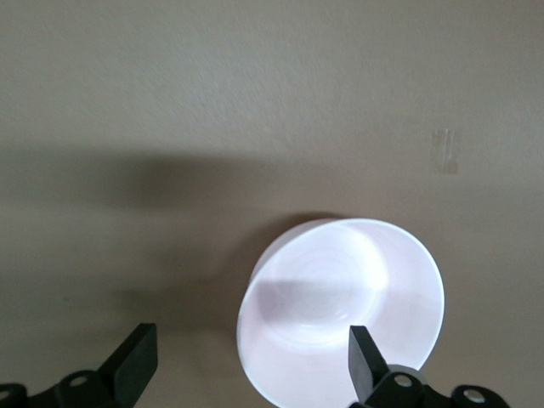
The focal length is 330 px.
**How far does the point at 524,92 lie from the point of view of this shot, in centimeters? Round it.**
22 cm

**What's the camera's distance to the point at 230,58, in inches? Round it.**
7 in

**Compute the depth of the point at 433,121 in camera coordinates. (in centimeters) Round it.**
22 cm

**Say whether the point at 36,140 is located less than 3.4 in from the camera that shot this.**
No

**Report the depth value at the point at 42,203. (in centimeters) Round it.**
18 cm

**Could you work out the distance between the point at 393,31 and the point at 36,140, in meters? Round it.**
0.22 m

